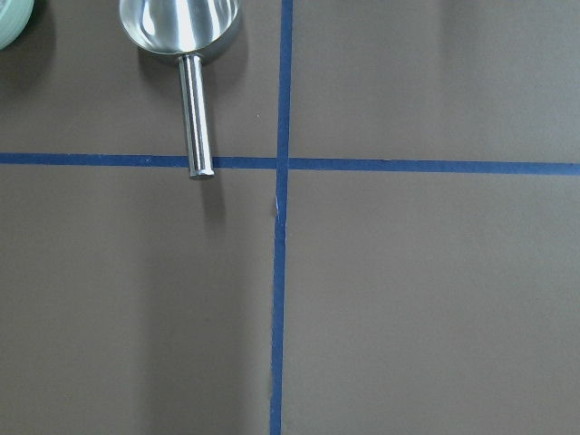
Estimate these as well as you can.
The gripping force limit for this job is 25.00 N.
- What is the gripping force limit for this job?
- The gripping force limit is 25.00 N.
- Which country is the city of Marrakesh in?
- Morocco
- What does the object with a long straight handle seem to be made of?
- Shiny metal
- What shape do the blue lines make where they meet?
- A cross
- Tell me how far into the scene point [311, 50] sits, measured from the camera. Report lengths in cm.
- Looks like 36.5cm.
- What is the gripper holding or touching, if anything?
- No gripper fingers are in view, and nothing can be seen being held or touched.
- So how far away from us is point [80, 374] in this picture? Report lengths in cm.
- About 37.1cm from the camera.
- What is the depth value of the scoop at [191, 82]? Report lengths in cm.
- Close to 32.0cm.
